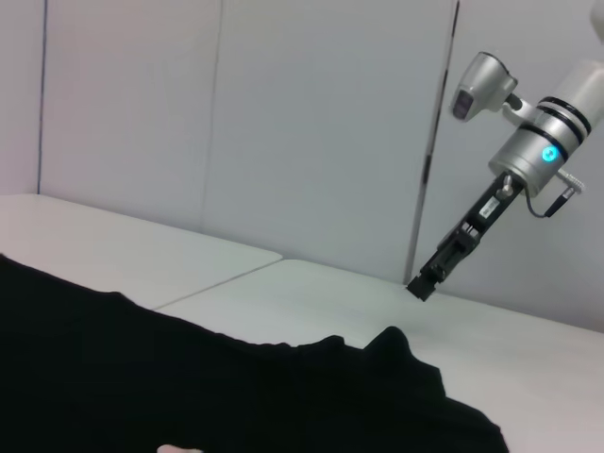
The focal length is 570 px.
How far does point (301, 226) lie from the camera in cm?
90.2

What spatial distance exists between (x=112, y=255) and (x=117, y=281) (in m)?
0.11

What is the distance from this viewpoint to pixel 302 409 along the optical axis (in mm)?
447

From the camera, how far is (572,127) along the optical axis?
0.54m

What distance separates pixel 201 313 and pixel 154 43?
1.764ft

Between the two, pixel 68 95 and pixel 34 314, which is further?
pixel 68 95

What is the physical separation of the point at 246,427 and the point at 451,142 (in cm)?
52.2

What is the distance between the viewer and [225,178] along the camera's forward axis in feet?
3.10

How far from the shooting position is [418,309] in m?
0.75

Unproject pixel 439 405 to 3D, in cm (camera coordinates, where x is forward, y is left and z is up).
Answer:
(46.8, -11.6, -14.2)

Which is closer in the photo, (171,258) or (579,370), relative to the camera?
(579,370)

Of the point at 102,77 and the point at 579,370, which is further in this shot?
the point at 102,77

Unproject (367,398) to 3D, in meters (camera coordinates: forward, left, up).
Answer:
(0.470, -0.059, -0.137)

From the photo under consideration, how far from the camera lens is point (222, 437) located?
40.1cm

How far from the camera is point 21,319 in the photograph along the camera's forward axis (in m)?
0.54

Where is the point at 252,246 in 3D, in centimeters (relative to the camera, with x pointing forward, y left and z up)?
(93.8, 7.0, -2.8)

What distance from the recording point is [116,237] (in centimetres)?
88.4

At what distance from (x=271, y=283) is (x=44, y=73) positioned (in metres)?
0.63

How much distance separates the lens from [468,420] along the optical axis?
452 mm

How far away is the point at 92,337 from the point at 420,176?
1.623 ft

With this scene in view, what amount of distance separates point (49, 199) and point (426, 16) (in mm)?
740

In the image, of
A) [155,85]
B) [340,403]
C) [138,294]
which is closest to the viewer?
[340,403]

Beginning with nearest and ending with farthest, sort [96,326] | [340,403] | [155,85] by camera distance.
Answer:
[340,403] < [96,326] < [155,85]
